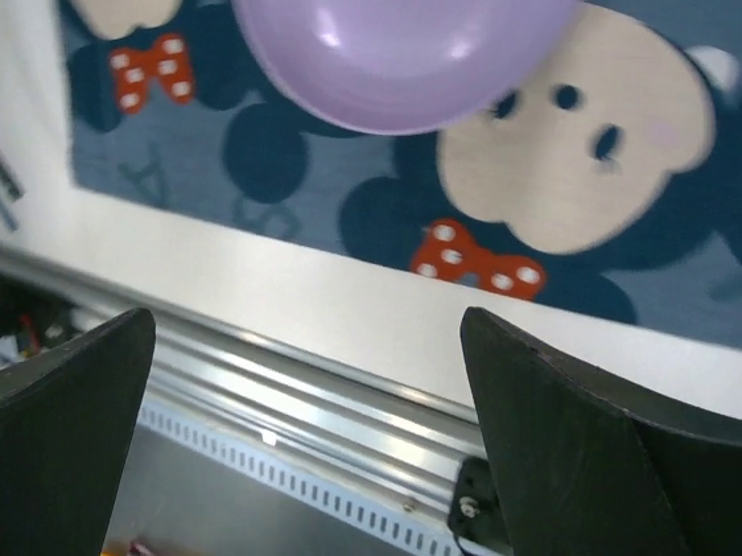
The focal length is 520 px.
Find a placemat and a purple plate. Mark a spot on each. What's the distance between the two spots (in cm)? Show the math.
Placemat: pixel (293, 174), depth ~ 36.5 cm
Purple plate: pixel (412, 3), depth ~ 29.1 cm
Gap across the image ~ 11.2 cm
Depth gap = 36.5 - 29.1 = 7.4 cm
Total distance = sqrt(gap across the image**2 + depth gap**2) = sqrt(11.2**2 + 7.4**2) = 13.4 cm
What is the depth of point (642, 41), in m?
0.252
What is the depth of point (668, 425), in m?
0.068
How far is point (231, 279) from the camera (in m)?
0.425
